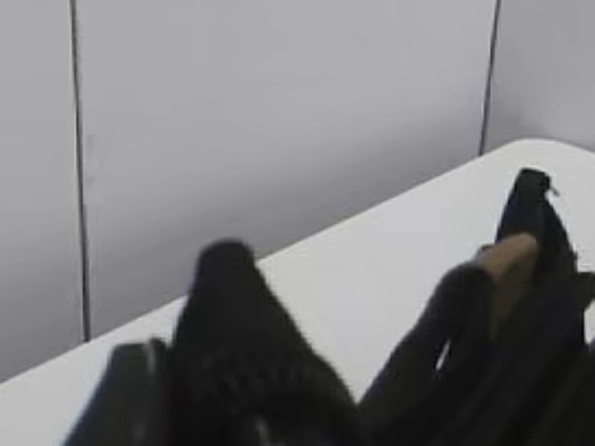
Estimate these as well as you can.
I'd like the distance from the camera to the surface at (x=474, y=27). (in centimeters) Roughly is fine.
105 cm
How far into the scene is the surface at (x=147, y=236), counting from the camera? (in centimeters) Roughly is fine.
80 cm
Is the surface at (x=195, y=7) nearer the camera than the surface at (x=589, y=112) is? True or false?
true
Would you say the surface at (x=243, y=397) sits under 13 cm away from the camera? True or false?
true
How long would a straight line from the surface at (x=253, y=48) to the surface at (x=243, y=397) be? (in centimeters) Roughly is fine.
74 cm
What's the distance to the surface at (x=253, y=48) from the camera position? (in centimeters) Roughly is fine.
83 cm
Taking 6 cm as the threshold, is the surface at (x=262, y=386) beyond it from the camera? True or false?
true
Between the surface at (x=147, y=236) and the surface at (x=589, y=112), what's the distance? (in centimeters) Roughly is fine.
47 cm
